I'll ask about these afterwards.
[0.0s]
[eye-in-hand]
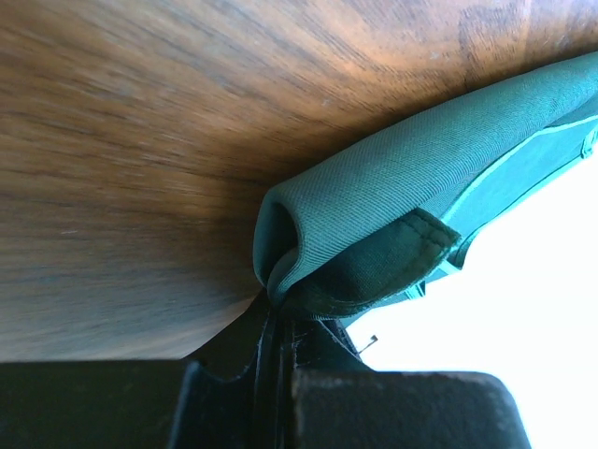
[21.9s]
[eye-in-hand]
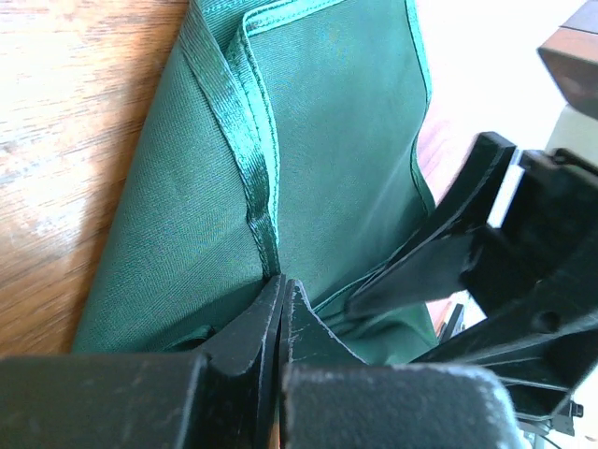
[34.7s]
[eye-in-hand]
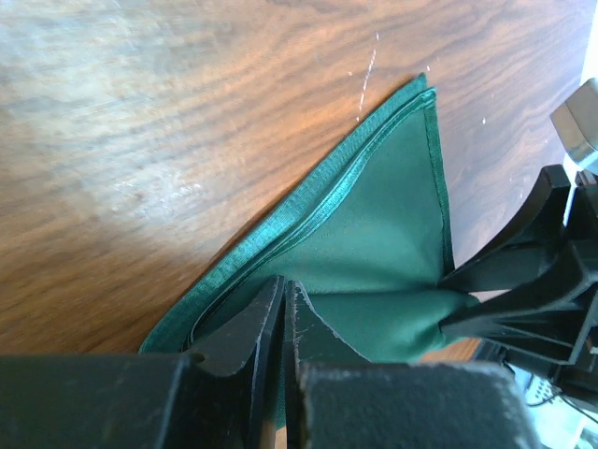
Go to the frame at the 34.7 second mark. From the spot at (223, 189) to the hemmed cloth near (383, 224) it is 11.0 centimetres.
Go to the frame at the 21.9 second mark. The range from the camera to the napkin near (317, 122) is 15.4 centimetres.
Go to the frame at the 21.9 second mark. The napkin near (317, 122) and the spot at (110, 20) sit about 8.6 centimetres from each other.
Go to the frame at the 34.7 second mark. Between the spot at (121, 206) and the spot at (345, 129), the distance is 10.1 centimetres.
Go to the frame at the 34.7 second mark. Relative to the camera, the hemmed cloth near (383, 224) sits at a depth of 20.6 centimetres.
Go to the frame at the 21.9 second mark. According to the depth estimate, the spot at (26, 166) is 7.6 centimetres from the camera.
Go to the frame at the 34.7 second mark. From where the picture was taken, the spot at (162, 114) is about 10.3 centimetres away.
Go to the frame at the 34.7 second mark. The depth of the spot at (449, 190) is 26.3 centimetres.
